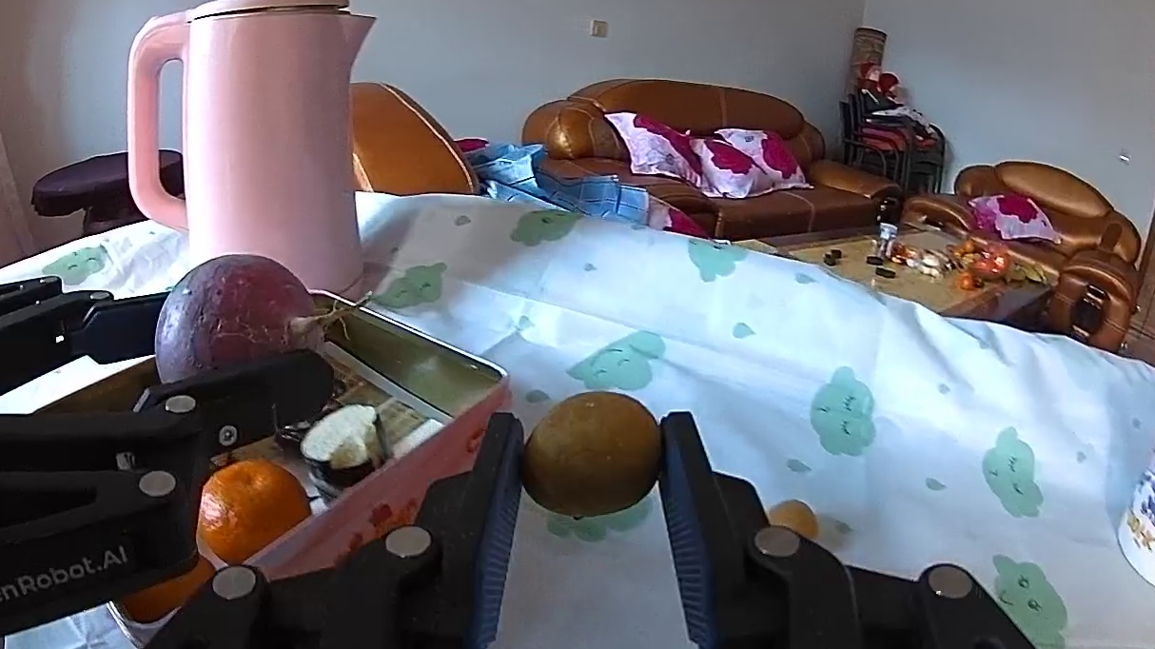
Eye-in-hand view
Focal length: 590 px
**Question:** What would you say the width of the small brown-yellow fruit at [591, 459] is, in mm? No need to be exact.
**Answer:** 26 millimetres, roughly.

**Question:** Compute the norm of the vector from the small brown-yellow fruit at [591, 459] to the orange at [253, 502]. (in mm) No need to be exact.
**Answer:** ~147 millimetres

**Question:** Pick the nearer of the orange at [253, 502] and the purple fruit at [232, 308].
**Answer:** The purple fruit is closest.

